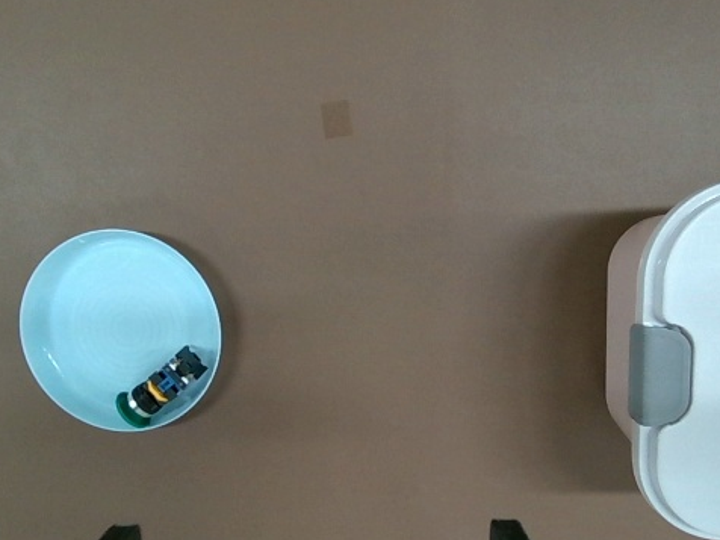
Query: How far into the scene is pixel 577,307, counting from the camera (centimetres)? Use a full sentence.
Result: Pixel 577,307 has a depth from the camera of 51.0 centimetres.
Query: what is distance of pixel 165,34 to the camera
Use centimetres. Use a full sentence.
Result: Pixel 165,34 is at a depth of 50.9 centimetres.
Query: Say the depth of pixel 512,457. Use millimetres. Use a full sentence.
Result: Relative to the camera, pixel 512,457 sits at a depth of 527 millimetres.
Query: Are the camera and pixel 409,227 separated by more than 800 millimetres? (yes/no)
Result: no
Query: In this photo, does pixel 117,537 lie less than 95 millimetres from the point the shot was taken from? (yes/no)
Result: no
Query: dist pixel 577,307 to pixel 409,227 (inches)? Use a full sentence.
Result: Measured in 3D, the distance from pixel 577,307 to pixel 409,227 is 6.4 inches.
